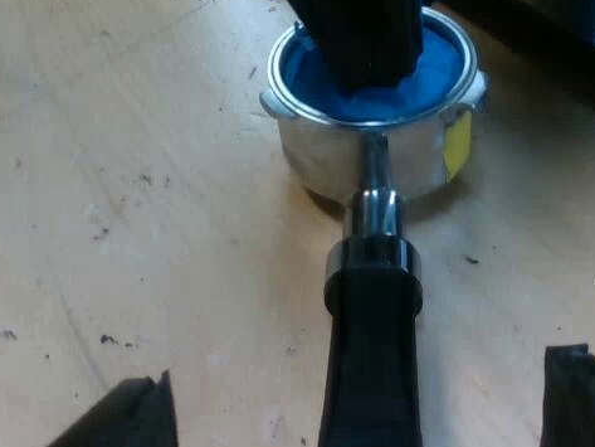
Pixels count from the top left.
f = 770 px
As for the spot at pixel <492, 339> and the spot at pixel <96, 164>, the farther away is the spot at pixel <96, 164>.
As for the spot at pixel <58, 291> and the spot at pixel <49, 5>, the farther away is the spot at pixel <49, 5>.
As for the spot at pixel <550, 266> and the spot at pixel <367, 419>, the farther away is the spot at pixel <550, 266>.
